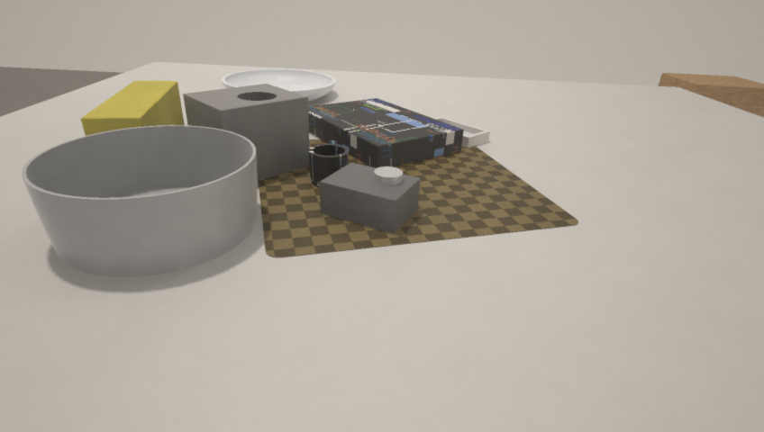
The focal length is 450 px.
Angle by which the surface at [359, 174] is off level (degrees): 0
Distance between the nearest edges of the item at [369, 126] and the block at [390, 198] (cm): 6.0
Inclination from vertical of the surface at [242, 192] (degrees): 3
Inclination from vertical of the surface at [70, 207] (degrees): 2
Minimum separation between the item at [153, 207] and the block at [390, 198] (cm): 4.9
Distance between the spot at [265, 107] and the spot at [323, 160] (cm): 7.2
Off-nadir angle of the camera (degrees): 62
